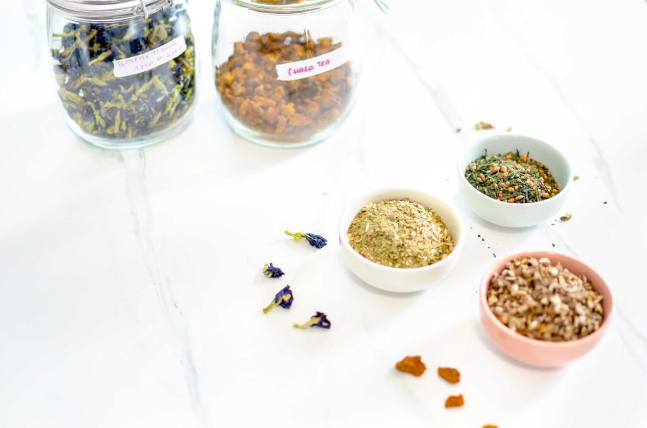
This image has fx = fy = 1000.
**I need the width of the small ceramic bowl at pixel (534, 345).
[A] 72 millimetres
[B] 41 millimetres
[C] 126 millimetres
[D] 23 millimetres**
[A]

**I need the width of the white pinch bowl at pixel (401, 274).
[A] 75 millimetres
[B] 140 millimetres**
[A]

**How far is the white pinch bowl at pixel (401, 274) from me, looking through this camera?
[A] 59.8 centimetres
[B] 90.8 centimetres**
[A]

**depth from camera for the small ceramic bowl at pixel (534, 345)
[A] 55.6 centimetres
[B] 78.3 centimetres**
[A]

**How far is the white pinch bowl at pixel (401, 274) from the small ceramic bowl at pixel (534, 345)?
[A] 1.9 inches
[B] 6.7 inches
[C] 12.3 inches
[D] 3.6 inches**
[D]

